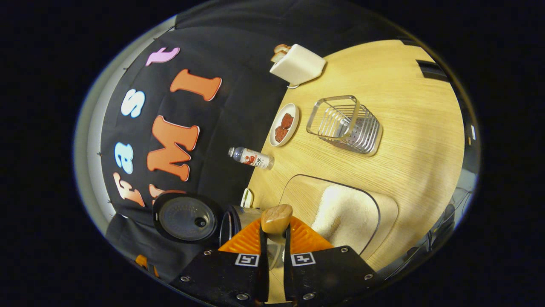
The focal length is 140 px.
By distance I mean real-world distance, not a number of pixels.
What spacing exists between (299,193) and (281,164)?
0.197 m

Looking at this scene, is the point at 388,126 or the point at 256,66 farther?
the point at 256,66

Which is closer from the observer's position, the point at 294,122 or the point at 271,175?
the point at 294,122

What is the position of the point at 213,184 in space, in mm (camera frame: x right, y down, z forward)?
(-370, 195, 774)

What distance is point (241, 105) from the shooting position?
688mm

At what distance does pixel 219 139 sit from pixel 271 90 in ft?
1.451

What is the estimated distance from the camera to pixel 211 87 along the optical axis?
59.6 cm

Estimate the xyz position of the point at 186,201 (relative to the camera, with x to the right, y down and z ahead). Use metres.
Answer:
(-0.270, 0.159, 0.339)

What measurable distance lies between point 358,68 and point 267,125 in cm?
60.3

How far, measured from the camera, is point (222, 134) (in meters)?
0.705

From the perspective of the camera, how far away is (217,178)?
2.526 ft

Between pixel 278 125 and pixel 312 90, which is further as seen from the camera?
pixel 278 125

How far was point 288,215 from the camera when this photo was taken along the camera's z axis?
4.18 inches

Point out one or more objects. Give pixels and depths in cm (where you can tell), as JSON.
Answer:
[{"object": "white toaster", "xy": [298, 64], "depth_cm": 36.0}, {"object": "wire chopstick holder", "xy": [346, 123]}, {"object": "open rice cooker", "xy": [238, 219]}, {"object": "small bottle", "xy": [251, 157], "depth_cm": 52.3}, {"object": "wooden spoon", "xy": [276, 217], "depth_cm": 10.4}, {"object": "wooden table", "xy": [417, 106]}]

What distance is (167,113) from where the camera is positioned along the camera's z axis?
0.546 meters

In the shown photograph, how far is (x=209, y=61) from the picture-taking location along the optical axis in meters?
0.525

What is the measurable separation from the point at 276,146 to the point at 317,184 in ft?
0.968

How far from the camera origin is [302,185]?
358 mm
